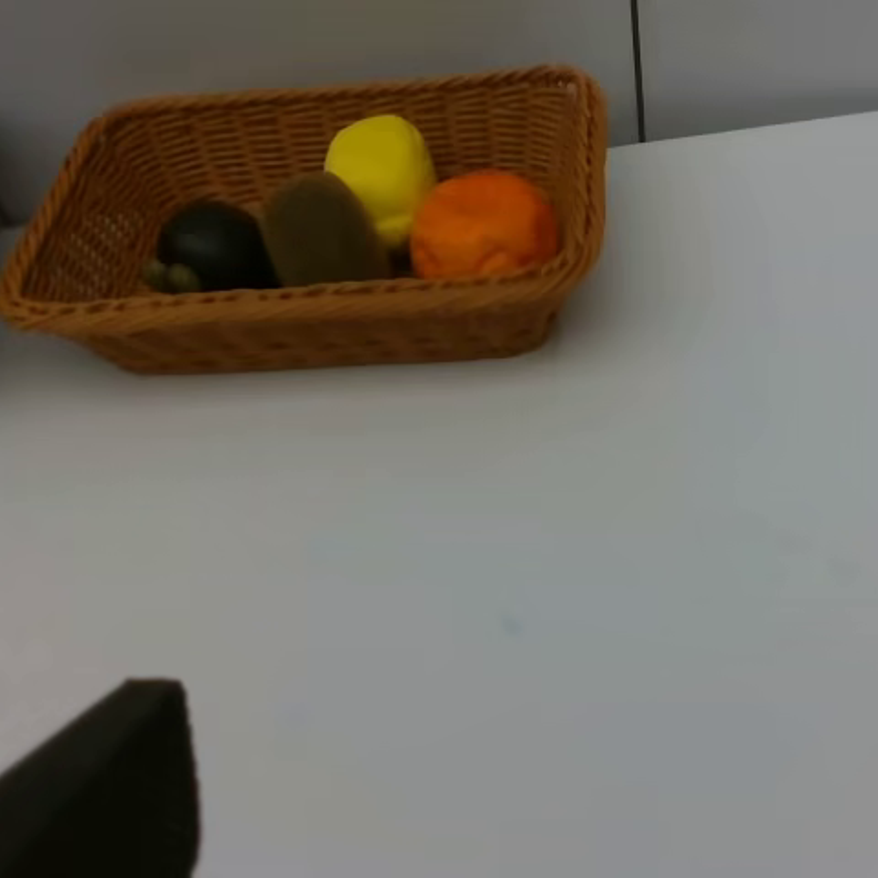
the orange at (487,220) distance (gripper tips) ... 42.1 centimeters
